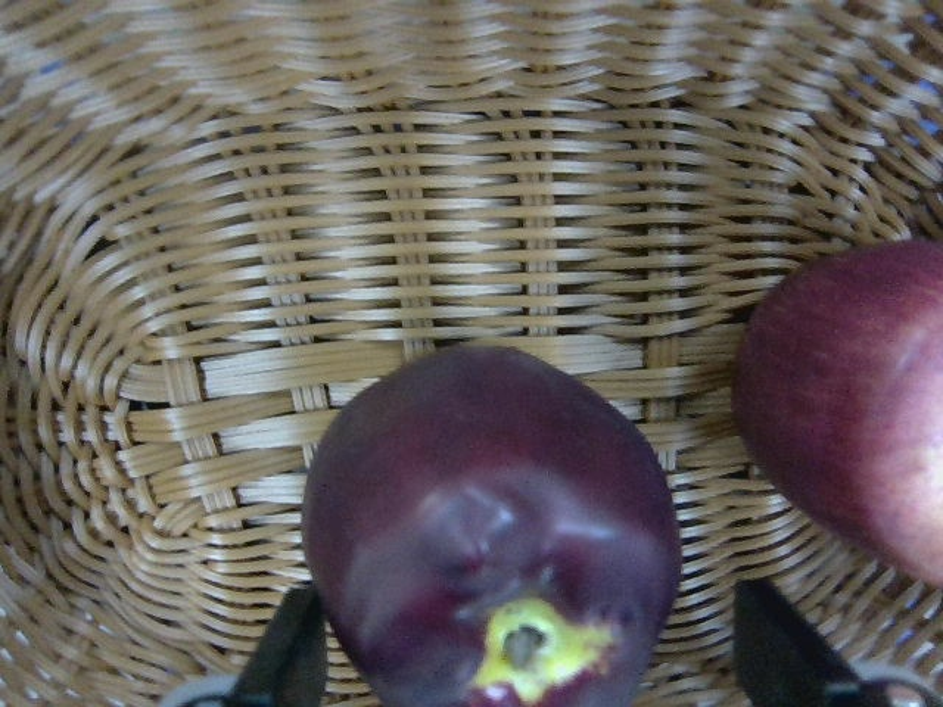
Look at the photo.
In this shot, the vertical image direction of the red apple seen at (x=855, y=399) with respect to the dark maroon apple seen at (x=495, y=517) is up.
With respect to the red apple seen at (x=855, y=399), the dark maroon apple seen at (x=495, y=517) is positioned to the left in the frame.
